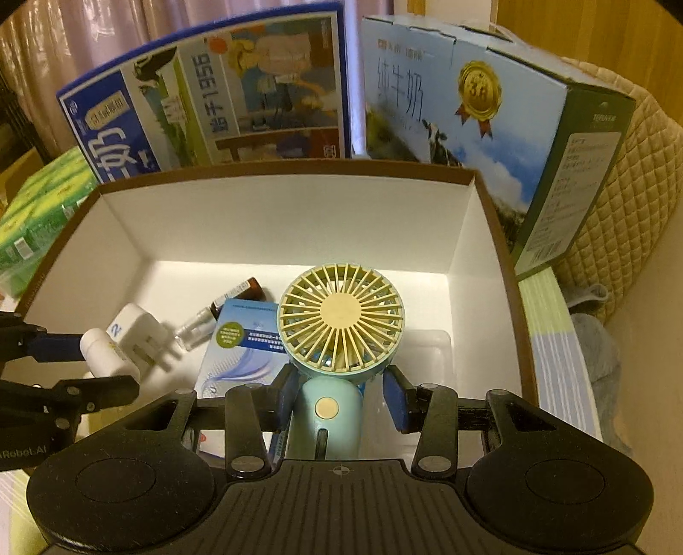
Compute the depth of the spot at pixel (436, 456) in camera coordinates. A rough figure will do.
60 mm
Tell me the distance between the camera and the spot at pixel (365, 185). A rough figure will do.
220 mm
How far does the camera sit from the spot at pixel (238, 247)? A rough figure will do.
291 mm
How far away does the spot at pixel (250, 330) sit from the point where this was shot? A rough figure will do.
222 mm
